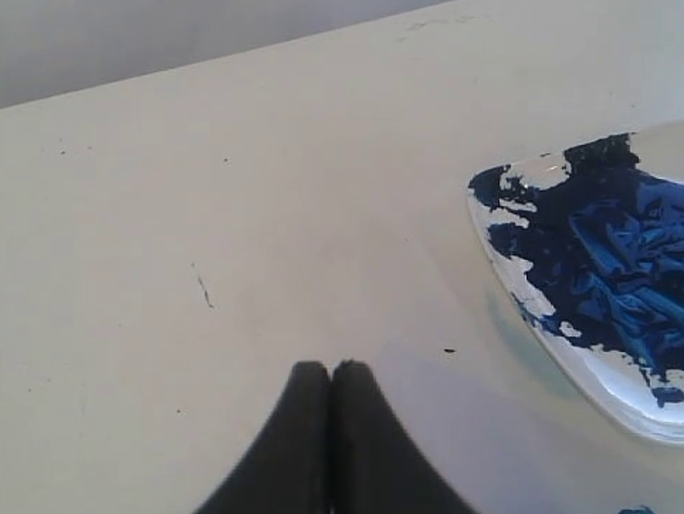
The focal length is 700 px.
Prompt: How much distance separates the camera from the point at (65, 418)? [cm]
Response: Around 42.5 centimeters.

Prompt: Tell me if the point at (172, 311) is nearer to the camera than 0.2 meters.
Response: No.

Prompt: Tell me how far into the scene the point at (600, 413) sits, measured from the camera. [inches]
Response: 17.0 inches from the camera.

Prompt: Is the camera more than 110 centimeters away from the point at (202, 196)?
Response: No.

